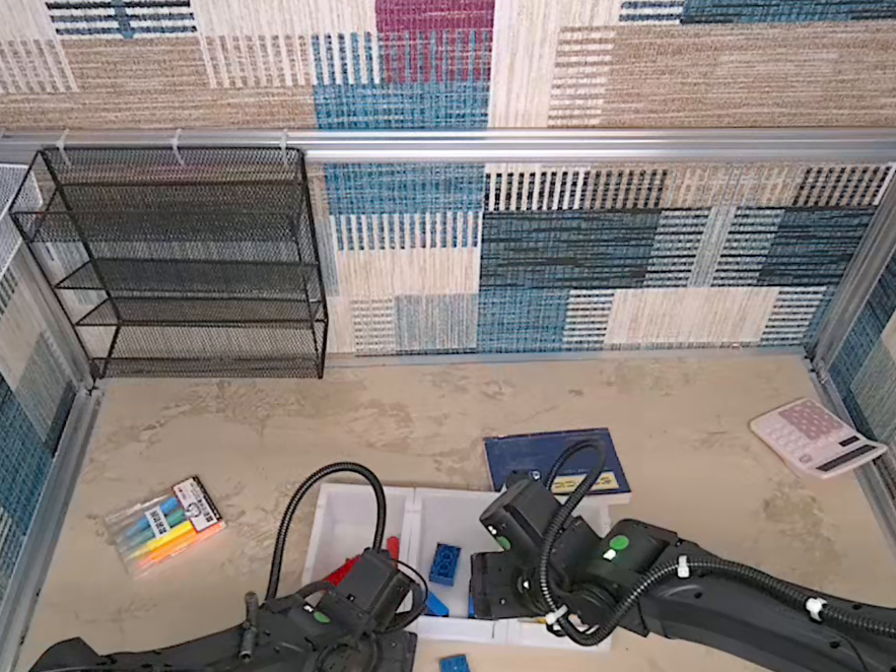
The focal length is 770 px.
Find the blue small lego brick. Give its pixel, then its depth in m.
(456, 670), 0.893 m
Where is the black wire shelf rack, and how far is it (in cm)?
(158, 260), 111.2 cm
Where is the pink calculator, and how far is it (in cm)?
(825, 445), 108.8 cm
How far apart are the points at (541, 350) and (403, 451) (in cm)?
31.4
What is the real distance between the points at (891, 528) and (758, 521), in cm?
21.4
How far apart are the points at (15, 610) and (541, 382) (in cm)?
80.7
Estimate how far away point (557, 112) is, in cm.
95.5
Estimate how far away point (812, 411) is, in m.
1.14
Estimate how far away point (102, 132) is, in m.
0.94
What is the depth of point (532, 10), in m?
0.85
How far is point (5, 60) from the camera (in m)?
0.88
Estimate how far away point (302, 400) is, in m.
1.18
